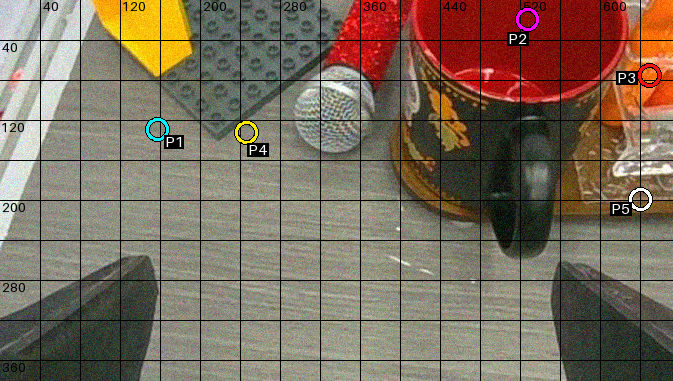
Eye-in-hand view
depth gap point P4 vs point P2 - 0.080 metres.
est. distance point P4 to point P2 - 0.195 metres.
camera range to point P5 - 0.398 metres.
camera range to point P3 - 0.351 metres.
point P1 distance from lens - 0.468 metres.
